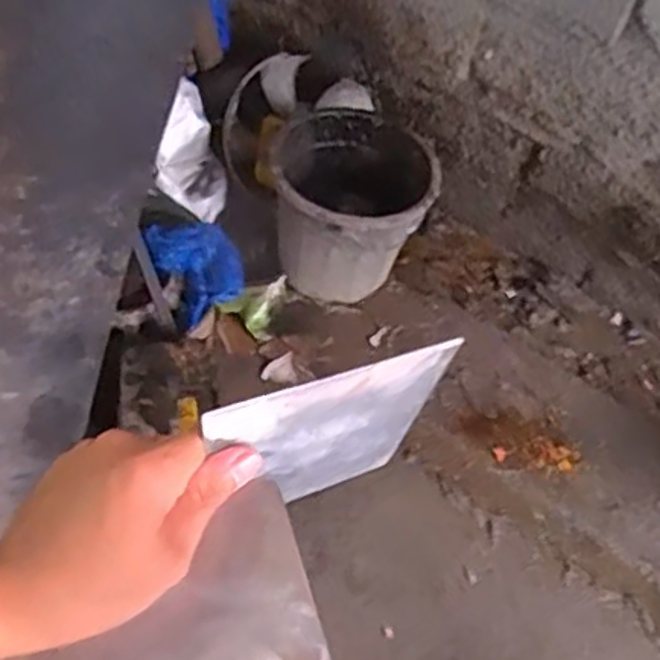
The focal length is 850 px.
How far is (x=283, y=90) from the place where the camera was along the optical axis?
5.532 ft

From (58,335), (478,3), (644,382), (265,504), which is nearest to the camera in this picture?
(265,504)

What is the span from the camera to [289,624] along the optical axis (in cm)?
37.0

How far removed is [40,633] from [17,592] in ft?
0.070

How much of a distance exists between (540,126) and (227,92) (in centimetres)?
60.6

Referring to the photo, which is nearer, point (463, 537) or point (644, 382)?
point (463, 537)

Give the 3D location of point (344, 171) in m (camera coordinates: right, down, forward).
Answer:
(0.027, -0.302, 1.645)

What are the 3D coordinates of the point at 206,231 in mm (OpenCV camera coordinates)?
(-223, -176, 1538)

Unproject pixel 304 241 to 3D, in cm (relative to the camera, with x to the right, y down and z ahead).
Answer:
(-4.7, -16.3, 158.1)

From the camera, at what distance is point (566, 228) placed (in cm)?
169.3

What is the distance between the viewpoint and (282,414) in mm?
398

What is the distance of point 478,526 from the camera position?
1.448 meters

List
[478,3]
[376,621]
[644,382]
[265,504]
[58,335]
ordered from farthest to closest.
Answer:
[644,382], [478,3], [376,621], [58,335], [265,504]

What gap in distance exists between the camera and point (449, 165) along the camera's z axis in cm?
174.2

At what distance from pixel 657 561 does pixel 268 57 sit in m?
1.151

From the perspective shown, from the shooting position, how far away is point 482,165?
1.700m

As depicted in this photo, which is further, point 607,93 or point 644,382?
point 644,382

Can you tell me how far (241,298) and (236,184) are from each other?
0.992 ft

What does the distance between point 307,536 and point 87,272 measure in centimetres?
59.8

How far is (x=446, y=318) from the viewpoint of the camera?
1.711 metres

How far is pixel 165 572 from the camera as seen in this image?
1.192 feet

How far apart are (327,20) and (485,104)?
34.6 cm

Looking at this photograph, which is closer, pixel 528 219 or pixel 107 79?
pixel 107 79
